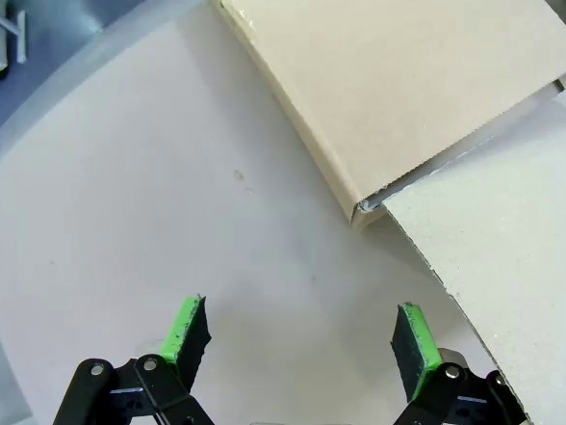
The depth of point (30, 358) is 0.261 m.
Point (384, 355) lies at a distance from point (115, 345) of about 0.210 m.
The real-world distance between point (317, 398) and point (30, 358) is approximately 0.279 m.
